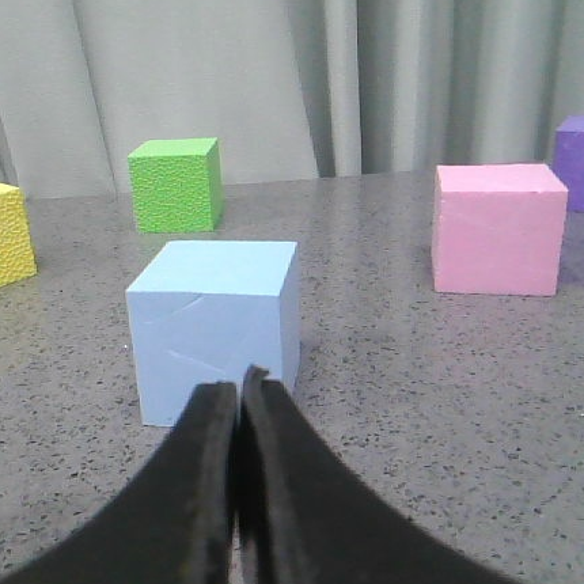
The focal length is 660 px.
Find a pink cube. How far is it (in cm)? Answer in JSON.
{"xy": [500, 212], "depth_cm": 35.4}
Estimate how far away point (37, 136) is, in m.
0.607
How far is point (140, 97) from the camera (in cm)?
60.9
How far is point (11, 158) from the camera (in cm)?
62.4
